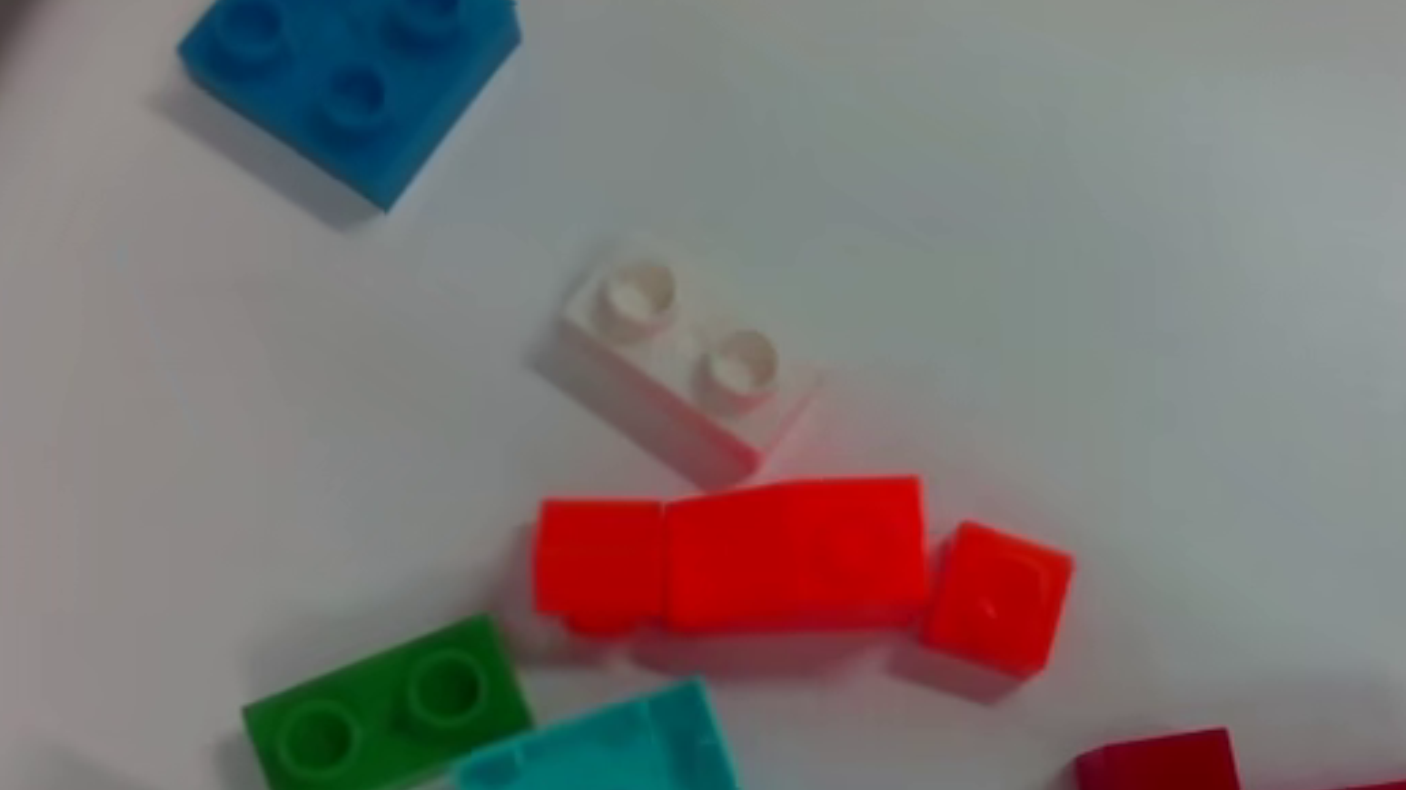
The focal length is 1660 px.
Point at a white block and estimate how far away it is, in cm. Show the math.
Pixel: (641, 311)
Edges: (597, 269), (788, 427)
Span in the image = √((788 − 597)² + (427 − 269)²) = 248 px
Physical span ≈ 3.2 cm
Depth = focal length × physical span ÷ span in the image = 1660 × 3.2 ÷ 248 = 21.4 cm
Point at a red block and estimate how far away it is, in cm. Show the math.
Pixel: (1004, 584)
Edges: (980, 660), (1018, 541)
Span in the image = √((1018 − 980)² + (660 − 541)²) = 125 px
Physical span ≈ 1.6 cm
Depth = focal length × physical span ÷ span in the image = 1660 × 1.6 ÷ 125 = 21.2 cm
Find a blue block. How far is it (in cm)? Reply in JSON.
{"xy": [350, 39], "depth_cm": 21.2}
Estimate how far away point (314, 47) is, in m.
0.212
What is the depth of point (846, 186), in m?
0.225
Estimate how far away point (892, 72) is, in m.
0.229
